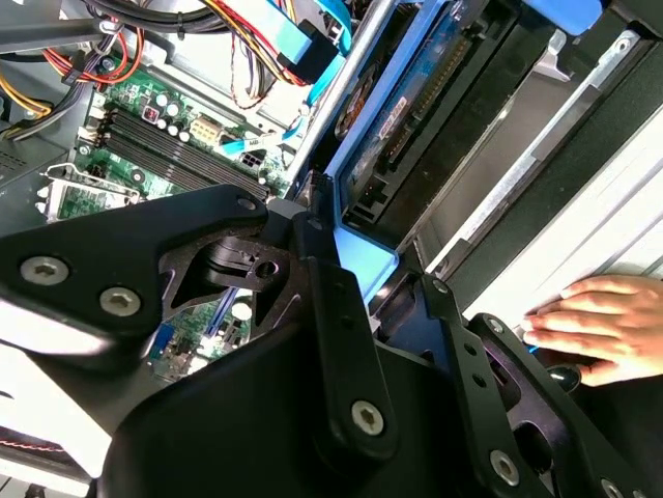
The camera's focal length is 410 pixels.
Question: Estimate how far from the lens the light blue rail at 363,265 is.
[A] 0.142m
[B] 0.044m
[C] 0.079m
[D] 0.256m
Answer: [A] 0.142m

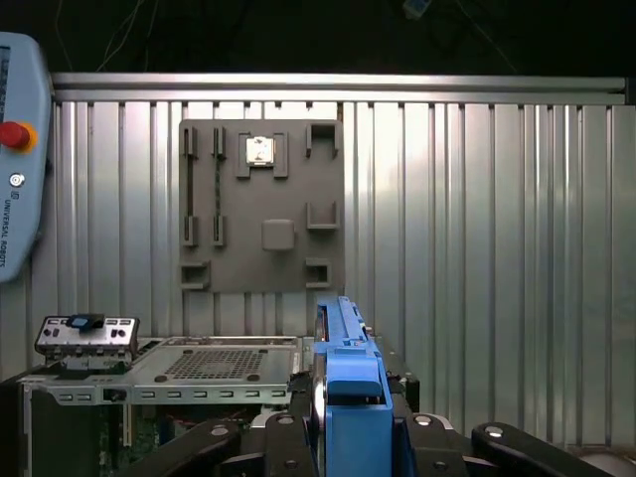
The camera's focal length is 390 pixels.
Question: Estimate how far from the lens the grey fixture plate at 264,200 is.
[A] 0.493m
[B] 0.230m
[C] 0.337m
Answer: [A] 0.493m

